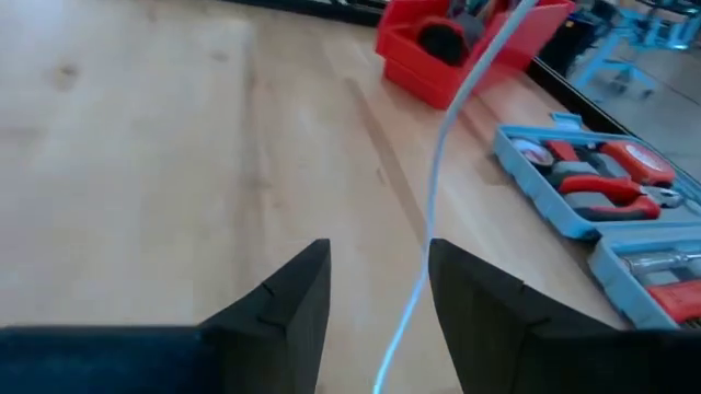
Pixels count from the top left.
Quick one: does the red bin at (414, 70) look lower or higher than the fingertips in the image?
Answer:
higher
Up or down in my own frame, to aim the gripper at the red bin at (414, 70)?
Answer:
up
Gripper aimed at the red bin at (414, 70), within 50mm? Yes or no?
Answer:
no
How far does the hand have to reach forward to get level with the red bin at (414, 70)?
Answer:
270mm
